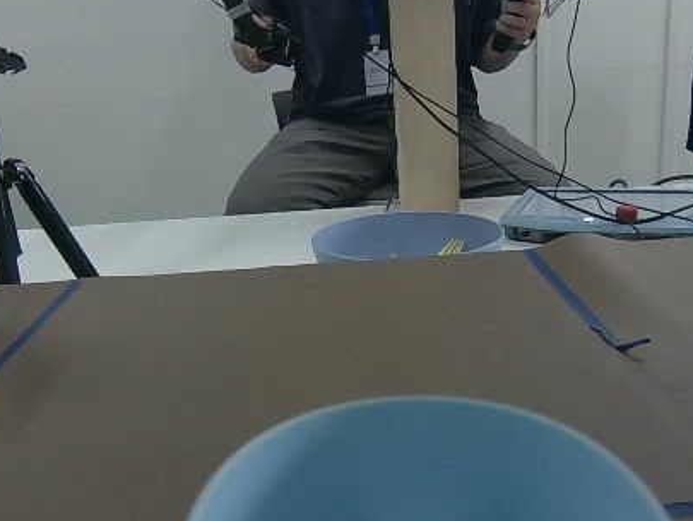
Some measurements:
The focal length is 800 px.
**Question:** Between point [598, 257] and point [317, 281], what's the distance in feet?
**Answer:** 0.8 feet

**Question:** Point [577, 287] or point [488, 50], farther from camera?
**Answer:** point [488, 50]

**Question:** Which sits closer to the camera, point [598, 257] or point [139, 100], in this frame?
**Answer:** point [598, 257]

**Question:** Give the depth of point [317, 281] relative to the camera. [feet]
**Answer:** 2.2 feet

**Question:** 20 feet — is point [82, 19] closer than that to the camera?
**Answer:** yes

**Question:** Does point [171, 16] fall at a range of less than 4 feet from the camera?
**Answer:** no

